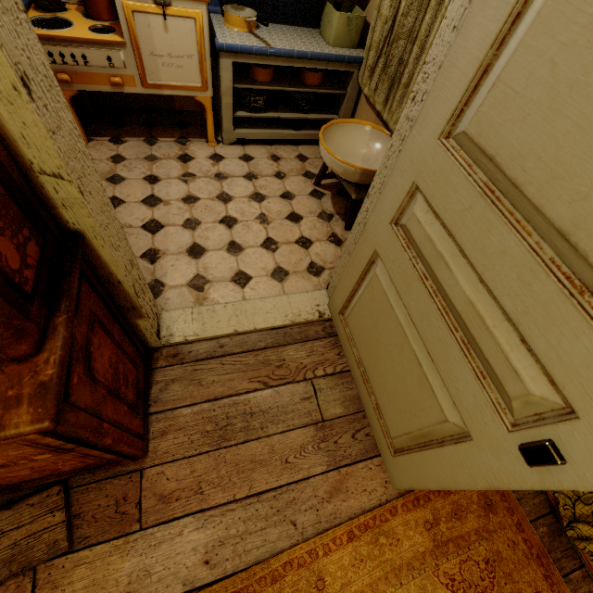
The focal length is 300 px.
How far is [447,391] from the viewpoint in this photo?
1.08 m

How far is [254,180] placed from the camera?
2.70 m

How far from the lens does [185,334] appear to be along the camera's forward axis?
1777 mm

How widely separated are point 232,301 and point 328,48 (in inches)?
91.6

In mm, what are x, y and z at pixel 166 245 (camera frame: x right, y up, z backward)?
(-942, 372, -2145)

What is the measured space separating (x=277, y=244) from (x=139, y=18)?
5.78ft

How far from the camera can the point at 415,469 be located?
1.30m

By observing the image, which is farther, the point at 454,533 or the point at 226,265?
the point at 226,265

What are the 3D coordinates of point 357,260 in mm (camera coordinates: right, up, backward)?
(319, 188, -1559)

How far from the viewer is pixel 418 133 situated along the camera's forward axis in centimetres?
102

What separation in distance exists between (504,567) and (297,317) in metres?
1.62

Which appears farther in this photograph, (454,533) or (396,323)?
(454,533)

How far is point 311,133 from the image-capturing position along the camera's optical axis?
3.04m

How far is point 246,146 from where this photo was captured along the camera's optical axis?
2.96m

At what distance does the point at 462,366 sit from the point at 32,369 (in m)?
1.20

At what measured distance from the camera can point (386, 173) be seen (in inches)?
50.0

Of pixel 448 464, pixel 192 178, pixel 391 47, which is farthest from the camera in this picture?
pixel 192 178

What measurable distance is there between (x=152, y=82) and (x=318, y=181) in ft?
5.00

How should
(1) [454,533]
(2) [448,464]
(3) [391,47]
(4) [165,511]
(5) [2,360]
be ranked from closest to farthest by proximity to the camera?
(5) [2,360], (2) [448,464], (4) [165,511], (1) [454,533], (3) [391,47]

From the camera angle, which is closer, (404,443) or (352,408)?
(404,443)

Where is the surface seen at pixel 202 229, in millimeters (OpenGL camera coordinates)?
(-724, 517, -2281)

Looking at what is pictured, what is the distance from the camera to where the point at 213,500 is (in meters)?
1.39

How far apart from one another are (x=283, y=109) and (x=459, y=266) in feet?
8.88
